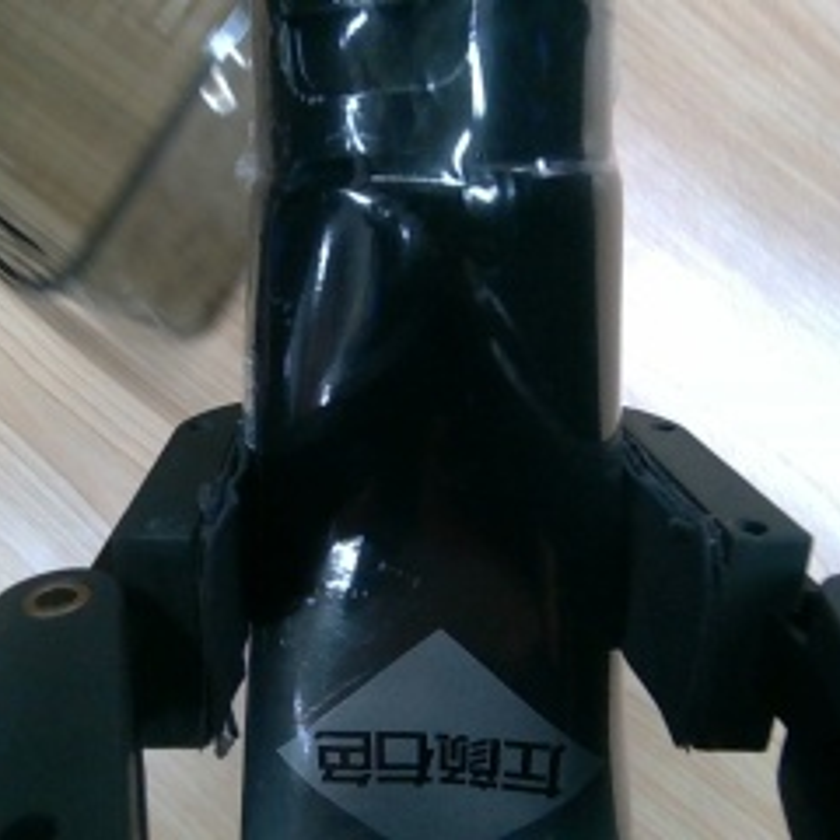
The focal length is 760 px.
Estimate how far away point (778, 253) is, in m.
0.199
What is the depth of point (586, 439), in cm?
8.0
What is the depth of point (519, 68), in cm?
7.3
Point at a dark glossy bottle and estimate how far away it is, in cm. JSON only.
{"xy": [435, 589], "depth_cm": 7.9}
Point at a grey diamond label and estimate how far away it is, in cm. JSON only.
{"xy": [435, 757], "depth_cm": 8.0}
